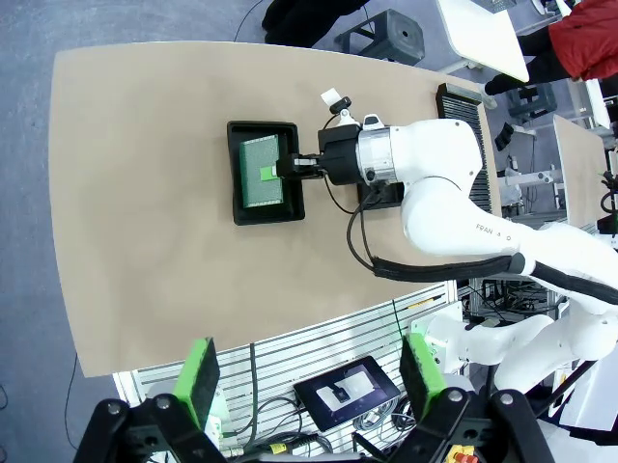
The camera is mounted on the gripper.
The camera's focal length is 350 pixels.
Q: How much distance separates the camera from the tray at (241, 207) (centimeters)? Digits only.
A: 63.1
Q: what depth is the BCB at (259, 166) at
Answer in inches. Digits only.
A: 23.7
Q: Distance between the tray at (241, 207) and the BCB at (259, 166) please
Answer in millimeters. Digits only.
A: 85
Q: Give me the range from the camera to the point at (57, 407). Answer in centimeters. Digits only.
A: 110.5
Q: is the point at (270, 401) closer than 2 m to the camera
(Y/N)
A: Y
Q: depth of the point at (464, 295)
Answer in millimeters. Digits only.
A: 2116
